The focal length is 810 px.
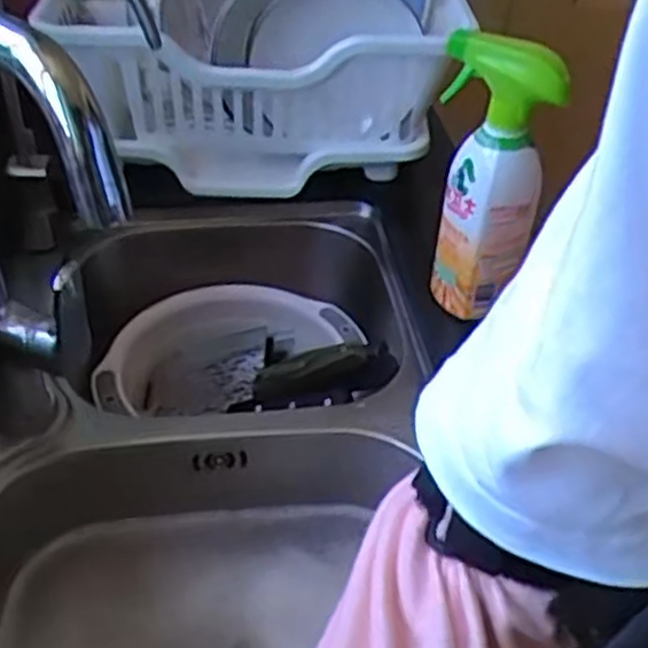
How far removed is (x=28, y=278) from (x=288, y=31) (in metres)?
0.359

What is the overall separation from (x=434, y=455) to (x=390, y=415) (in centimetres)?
38.9

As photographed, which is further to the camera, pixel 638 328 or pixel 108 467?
pixel 108 467

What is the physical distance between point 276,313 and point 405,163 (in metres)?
0.208

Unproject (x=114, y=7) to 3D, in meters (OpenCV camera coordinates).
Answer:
(-0.222, -0.334, 0.869)

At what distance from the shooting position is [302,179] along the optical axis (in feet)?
2.816

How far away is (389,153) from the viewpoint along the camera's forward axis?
85.9cm

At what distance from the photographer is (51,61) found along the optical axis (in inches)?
13.38

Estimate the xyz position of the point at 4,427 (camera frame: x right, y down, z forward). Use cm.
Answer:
(-25.3, 8.1, 62.6)

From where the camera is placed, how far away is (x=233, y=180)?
84.6cm

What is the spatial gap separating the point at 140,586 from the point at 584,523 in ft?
1.594

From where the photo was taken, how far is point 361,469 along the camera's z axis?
0.656 m

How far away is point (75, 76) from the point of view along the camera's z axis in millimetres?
344

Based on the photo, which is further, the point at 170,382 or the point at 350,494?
the point at 170,382

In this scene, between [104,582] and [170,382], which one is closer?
[104,582]

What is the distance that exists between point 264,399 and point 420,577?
1.553ft

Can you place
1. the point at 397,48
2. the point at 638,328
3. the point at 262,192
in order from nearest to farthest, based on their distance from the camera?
the point at 638,328, the point at 397,48, the point at 262,192

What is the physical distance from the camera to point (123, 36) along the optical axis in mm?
750

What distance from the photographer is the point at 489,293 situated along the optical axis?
69.3 centimetres

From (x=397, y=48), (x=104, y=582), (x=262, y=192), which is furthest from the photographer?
(x=262, y=192)

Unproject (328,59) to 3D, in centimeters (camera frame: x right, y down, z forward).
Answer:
(0.4, -25.0, 78.4)

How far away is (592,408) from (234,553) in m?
0.506

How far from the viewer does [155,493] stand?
2.174 feet
